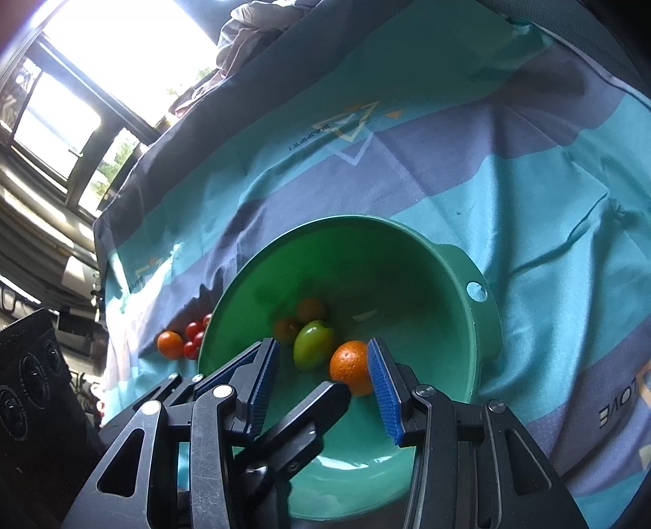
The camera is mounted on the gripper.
(1) The spot at pixel [241, 465] vs the spot at pixel [125, 320]: is the first one nearer the camera? (Y/N)
Solution: Y
(2) How far away does the spot at pixel [353, 478] sit from the point where this was shot? A rough figure will do.
Solution: 0.13 meters
(3) Identify the one closer to the camera: the spot at pixel [115, 287] or the spot at pixel [173, 263].
Solution: the spot at pixel [173, 263]
